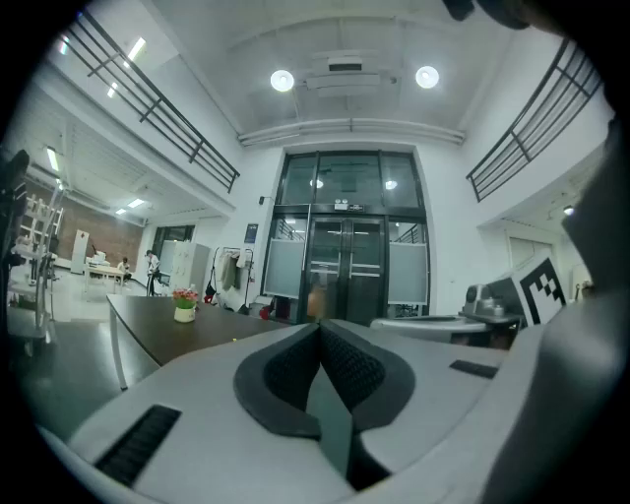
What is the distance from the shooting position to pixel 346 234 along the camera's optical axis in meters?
2.984

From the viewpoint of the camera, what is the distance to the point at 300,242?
3162 mm

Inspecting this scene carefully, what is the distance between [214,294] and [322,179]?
3.555 meters

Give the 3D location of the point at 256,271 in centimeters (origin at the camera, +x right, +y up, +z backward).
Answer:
(-119.7, -42.1, -284.8)

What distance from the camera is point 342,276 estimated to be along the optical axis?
9.328ft

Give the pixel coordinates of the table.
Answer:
(162, 331)

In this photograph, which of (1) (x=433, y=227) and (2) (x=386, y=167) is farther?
(2) (x=386, y=167)

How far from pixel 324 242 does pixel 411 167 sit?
9.693 ft

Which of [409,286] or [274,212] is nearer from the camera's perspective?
[409,286]

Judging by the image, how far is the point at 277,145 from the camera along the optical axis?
3.506 meters

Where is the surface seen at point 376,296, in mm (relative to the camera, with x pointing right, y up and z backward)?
(1149, -888, -2651)

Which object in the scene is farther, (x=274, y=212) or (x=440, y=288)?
(x=274, y=212)

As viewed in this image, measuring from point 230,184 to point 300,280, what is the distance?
294.1cm

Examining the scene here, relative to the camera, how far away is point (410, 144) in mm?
2874

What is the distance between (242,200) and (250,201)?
0.812ft

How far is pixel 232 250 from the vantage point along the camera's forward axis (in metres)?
2.833

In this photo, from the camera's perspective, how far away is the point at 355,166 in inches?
131.72

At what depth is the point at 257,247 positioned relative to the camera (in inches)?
115.78
